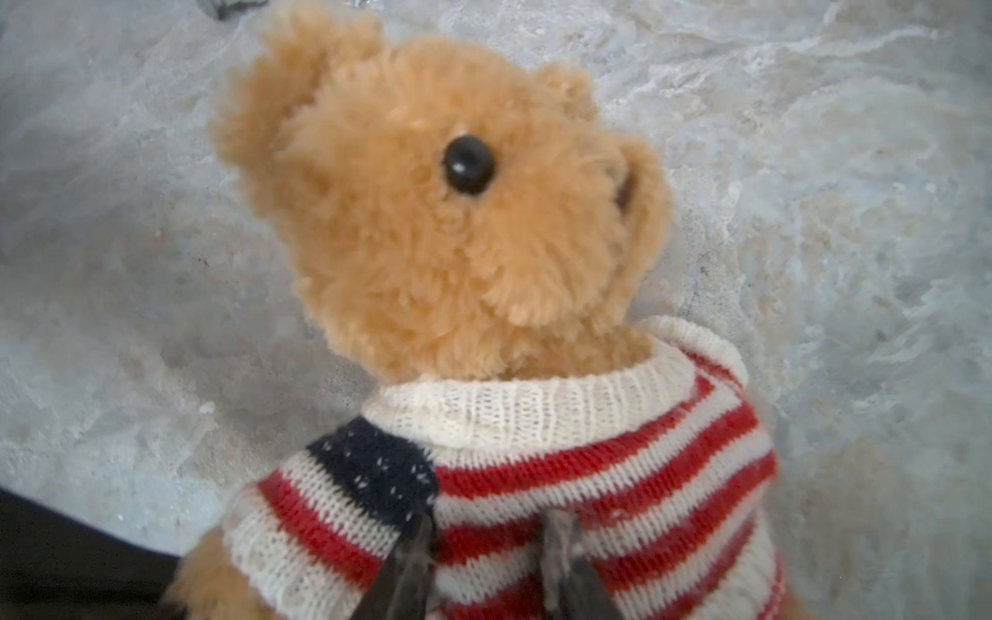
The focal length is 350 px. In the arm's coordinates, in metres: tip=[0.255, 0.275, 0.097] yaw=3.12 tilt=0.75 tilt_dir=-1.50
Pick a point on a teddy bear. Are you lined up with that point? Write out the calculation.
Teddy bear: pixel (456, 215)
Spot straight below the gripper: (473, 533)
Error right in the image ≈ -0.002 m
Error up in the image ≈ 0.073 m
Image right, in the arm's axes = (cos(yaw), sin(yaw)) = (cos(3.12), sin(3.12)) = (-1.000, 0.022)
Image up, in the arm's axes = (-sin(yaw), cos(yaw)) = (-0.022, -1.000)
Move = error right × image right + error up × image up = -0.002 × (-1.000, 0.022) + 0.073 × (-0.022, -1.000) = (0.000, -0.073) m
New position = tip + move = (0.255, 0.275) + (0.000, -0.073) = (0.255, 0.202) m
Length of the move = √(0.000² + (-0.073)²) = 0.073 m
Lined up (within 0.02 m)? 0.073 ≥ 0.02, so no
